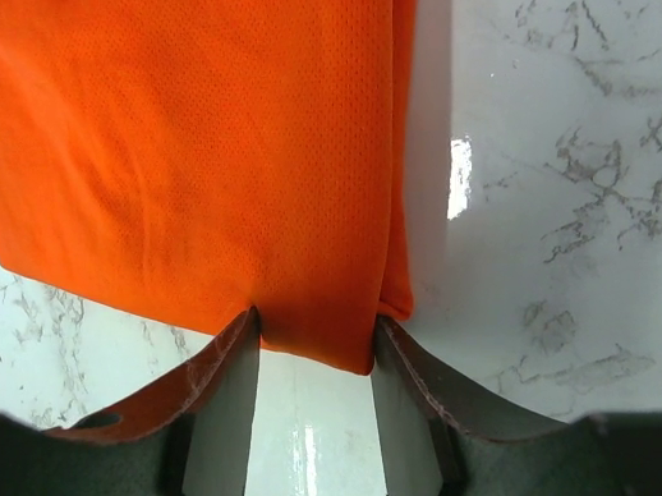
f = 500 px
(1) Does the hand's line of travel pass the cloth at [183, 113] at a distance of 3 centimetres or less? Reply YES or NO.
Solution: NO
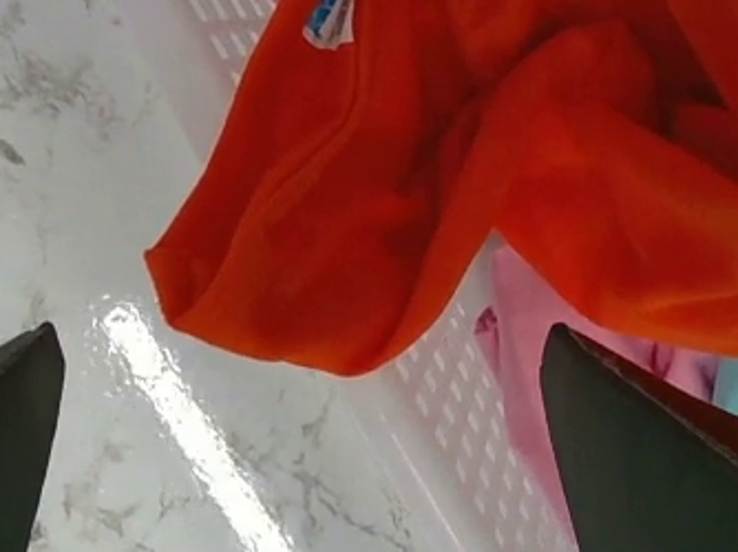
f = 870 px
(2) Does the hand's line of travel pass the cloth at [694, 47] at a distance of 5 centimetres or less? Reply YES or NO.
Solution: NO
